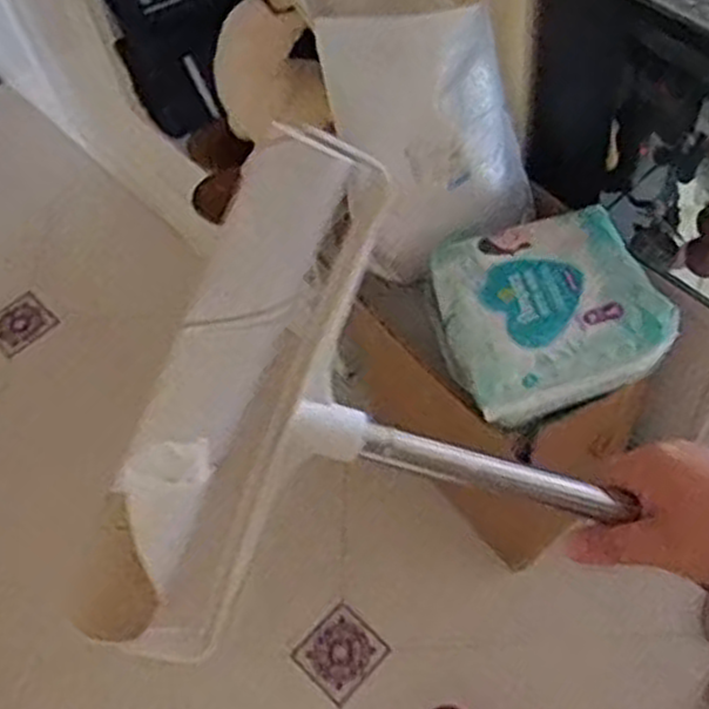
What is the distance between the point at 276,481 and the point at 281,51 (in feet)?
3.126

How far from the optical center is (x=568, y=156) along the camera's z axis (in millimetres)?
1345

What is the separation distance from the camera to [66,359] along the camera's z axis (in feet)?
6.193

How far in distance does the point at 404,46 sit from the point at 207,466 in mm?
779

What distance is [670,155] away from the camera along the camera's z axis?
3.979 feet

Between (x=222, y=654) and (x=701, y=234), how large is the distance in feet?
3.280

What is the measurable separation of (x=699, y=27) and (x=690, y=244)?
0.389m

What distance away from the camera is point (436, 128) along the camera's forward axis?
1098 millimetres

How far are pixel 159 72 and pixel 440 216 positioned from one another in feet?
1.851

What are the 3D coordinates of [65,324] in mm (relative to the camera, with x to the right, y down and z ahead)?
(-600, -71, 1934)

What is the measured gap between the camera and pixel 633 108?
1247 millimetres

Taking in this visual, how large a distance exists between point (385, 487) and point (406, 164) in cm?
62.3

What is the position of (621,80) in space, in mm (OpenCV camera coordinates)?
(390, -401, 1211)

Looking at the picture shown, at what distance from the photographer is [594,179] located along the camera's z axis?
1.359 metres

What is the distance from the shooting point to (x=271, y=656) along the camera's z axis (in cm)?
149.1

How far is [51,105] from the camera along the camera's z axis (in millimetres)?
2194

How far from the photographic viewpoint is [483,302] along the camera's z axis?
42.57 inches

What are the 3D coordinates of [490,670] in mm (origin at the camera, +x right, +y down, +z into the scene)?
(235, 529, 1494)
